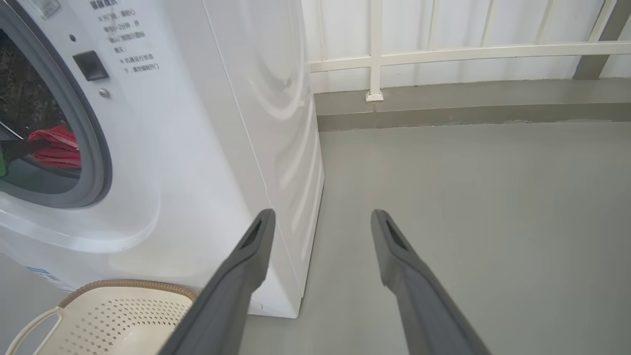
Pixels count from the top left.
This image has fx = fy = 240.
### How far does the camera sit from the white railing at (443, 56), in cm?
about 96.5 centimeters

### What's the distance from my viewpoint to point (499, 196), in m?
about 0.665 meters

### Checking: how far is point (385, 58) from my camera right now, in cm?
about 101.3 centimeters

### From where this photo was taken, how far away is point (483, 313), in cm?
about 45.1 centimeters

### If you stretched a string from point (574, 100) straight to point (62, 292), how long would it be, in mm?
about 1792 millimeters

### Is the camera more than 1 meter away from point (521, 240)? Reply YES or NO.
NO

